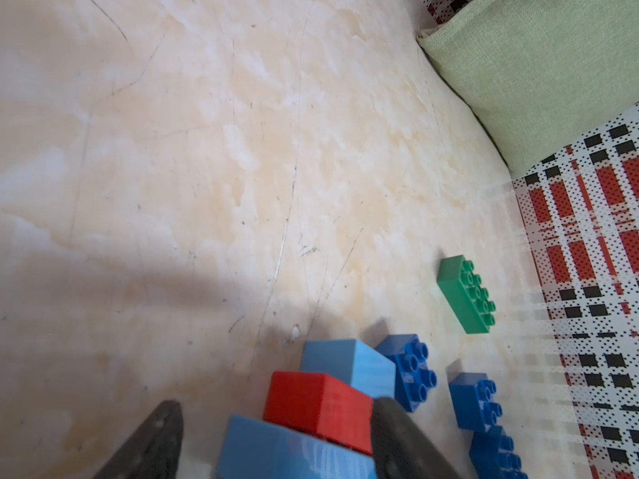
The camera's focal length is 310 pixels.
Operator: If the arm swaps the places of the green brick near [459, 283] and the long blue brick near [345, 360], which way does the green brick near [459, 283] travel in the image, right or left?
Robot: left
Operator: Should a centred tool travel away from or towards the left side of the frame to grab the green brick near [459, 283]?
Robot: away from
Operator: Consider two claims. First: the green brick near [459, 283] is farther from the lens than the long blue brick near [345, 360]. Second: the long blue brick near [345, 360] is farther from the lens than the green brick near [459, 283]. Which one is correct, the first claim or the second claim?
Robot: the first claim
